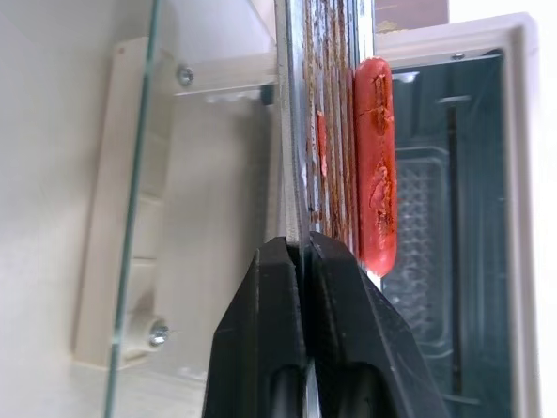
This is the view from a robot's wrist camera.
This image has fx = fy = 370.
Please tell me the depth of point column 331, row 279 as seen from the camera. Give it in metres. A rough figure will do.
0.07 m.
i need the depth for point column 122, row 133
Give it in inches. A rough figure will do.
8 in.
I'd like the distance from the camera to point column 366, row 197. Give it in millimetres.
158 mm.
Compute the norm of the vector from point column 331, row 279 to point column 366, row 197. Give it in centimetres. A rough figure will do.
9 cm.
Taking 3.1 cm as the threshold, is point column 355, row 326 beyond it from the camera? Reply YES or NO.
YES.
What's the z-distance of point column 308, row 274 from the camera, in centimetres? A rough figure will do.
8 cm.
